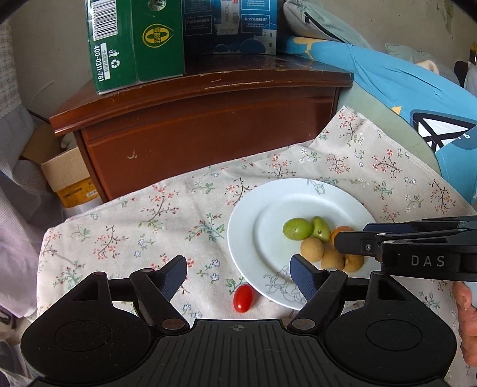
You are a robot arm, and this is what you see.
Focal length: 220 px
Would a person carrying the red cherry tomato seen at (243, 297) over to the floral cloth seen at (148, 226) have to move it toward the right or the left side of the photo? left
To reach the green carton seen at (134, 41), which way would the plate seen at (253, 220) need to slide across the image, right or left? left
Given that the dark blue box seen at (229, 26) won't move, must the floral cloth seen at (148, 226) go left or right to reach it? right
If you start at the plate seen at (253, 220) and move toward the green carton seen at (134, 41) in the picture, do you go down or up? up
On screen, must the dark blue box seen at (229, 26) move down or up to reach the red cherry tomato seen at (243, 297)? down
